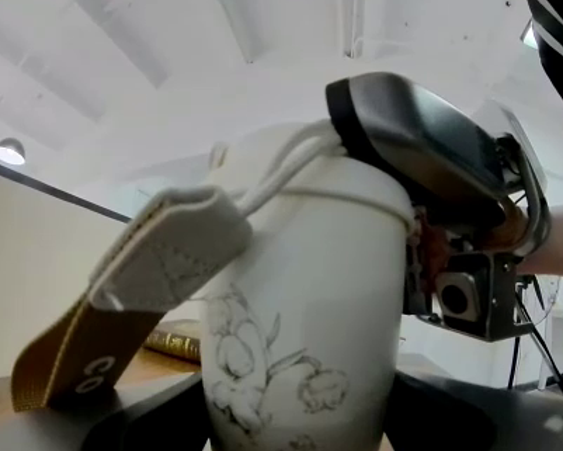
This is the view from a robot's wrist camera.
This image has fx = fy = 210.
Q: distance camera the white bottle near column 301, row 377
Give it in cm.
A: I'd say 5 centimeters.
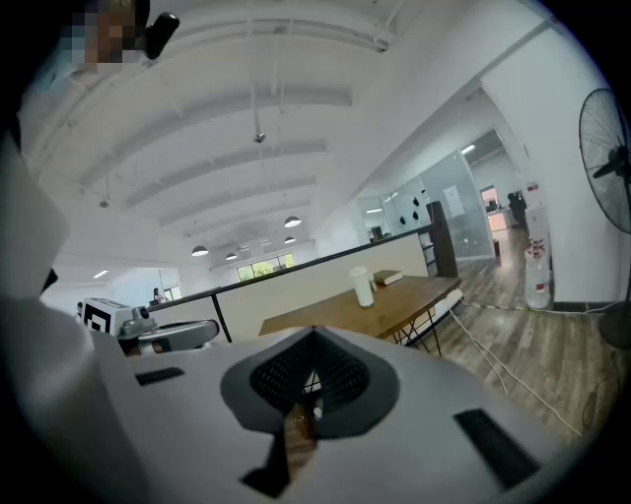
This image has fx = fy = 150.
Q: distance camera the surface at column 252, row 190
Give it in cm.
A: I'd say 401 centimeters.
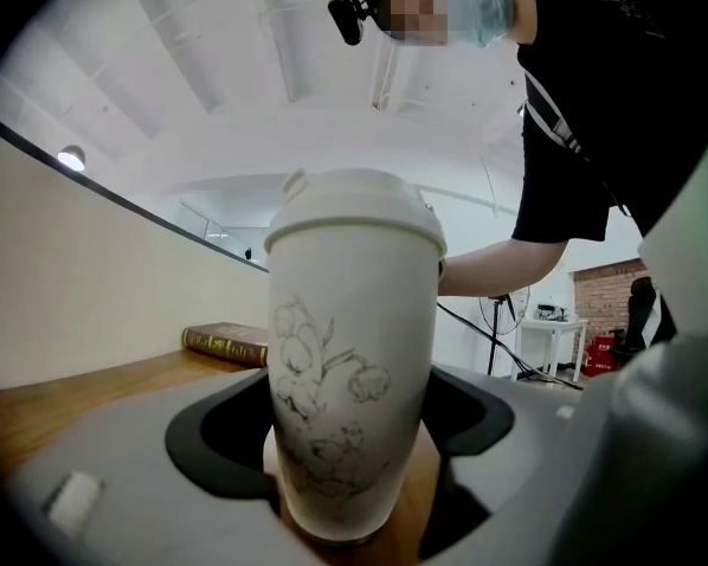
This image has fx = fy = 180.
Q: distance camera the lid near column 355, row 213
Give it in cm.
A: I'd say 6 centimeters.
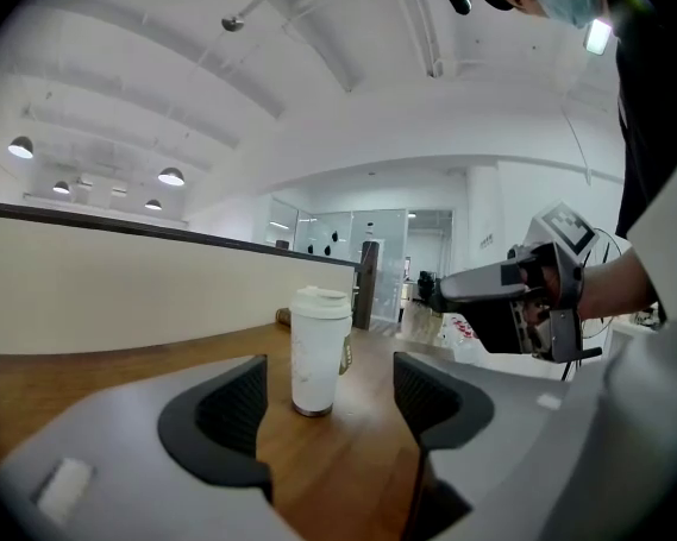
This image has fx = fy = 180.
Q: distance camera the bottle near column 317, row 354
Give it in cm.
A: I'd say 22 centimeters.
